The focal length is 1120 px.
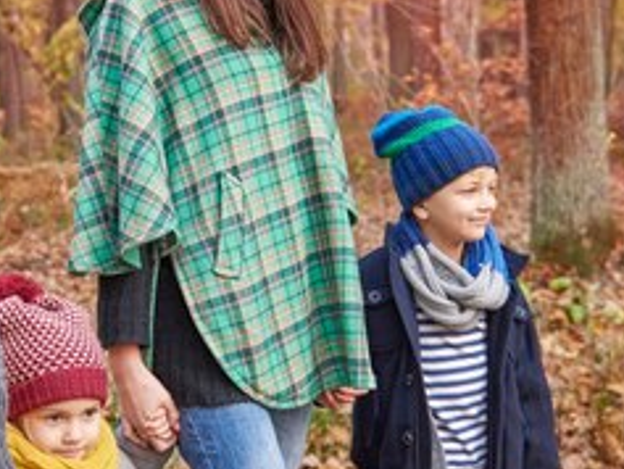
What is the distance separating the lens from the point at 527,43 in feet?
26.9

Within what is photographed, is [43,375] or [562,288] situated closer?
[43,375]

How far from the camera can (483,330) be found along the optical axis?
353cm

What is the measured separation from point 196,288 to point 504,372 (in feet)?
3.72

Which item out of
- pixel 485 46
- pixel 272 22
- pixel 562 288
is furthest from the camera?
pixel 485 46

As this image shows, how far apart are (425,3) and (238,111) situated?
991cm

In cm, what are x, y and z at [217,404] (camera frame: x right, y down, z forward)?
(-24, 43, 285)

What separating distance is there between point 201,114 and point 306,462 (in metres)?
3.47

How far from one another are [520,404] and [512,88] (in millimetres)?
10906

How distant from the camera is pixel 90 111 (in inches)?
112

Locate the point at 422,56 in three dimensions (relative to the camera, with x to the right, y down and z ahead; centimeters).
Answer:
(119, -194, 1240)

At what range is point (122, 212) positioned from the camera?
2.73 m

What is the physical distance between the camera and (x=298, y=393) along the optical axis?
2.97 metres

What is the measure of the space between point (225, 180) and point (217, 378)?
50cm

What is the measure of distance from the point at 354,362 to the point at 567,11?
5444 mm

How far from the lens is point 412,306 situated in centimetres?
339

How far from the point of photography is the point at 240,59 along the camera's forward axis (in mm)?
2890

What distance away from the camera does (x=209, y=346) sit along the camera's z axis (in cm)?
280

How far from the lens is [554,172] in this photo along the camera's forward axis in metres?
8.25

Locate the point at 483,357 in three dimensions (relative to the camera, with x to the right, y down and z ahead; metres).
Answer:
(0.52, 0.38, 3.52)

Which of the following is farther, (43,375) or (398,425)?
(398,425)

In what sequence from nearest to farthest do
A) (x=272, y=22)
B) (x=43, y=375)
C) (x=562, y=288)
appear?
(x=43, y=375), (x=272, y=22), (x=562, y=288)

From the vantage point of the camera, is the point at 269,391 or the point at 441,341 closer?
the point at 269,391
